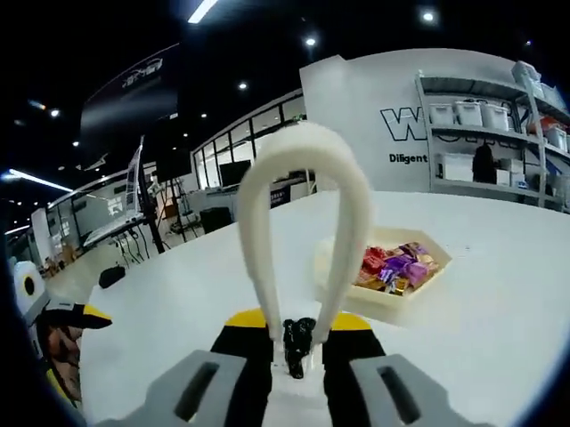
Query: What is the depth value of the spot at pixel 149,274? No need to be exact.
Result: 13 in
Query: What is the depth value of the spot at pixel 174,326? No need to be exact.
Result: 8 in
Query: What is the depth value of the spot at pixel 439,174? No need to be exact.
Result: 62 in
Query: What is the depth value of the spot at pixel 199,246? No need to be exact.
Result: 19 in
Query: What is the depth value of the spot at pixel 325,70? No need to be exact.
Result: 78 in
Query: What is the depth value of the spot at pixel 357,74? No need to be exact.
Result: 73 in
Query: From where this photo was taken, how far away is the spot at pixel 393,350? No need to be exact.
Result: 5 in
